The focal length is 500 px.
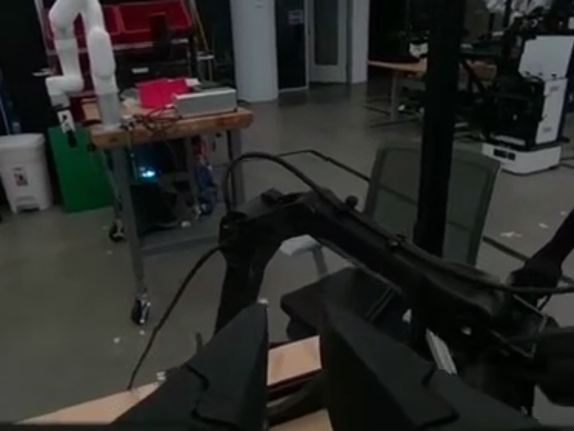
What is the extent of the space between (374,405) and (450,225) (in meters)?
1.66

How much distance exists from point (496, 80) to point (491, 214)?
154.4 cm

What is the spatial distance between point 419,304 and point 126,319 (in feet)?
8.19

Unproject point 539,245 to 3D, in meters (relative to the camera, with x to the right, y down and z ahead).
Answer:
(1.649, 0.201, 3.345)

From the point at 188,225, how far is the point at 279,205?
2.55m

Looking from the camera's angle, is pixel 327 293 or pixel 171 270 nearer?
pixel 327 293

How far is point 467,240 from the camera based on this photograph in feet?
5.26

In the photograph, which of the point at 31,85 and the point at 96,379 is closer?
the point at 96,379

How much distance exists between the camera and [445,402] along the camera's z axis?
64mm

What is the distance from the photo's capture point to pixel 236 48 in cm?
656.9

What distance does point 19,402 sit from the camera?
2.11 meters

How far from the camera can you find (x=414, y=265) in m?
0.49

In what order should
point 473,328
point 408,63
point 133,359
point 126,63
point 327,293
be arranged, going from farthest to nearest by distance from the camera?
point 408,63
point 126,63
point 133,359
point 327,293
point 473,328

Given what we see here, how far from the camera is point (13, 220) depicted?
13.875 ft

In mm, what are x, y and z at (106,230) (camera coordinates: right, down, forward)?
(-1455, 119, 3935)

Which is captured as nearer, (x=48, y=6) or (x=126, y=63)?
(x=126, y=63)

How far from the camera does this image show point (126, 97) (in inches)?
113.73

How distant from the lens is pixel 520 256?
321.9 centimetres

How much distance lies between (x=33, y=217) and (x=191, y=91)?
2.43 m

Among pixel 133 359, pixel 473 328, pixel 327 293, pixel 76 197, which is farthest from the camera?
pixel 76 197

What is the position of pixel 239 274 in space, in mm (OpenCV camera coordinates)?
(-59, 73, 603)

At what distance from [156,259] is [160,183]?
527 millimetres

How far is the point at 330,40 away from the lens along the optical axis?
7.22m
